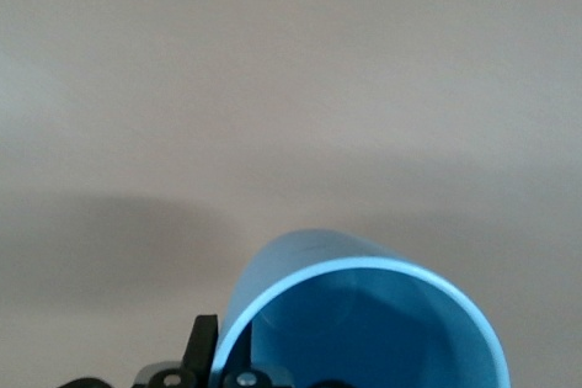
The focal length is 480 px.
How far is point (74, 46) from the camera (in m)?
0.293
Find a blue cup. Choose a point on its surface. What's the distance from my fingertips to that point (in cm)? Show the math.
Where the fingertips would meet: pixel (221, 363), depth ≈ 16.4 cm
Blue cup: pixel (336, 307), depth ≈ 24.4 cm
Ahead = object depth - fingertip depth = 24.4 - 16.4 = 8.0 cm
Right of the fingertips ≈ 5.4 cm
Down from the fingertips ≈ 0.2 cm
Total distance = √(ahead² + right² + down²) = √(8.0² + 5.4² + 0.2²) = 9.7 cm
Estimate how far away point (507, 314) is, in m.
0.344
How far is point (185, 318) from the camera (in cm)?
31.8
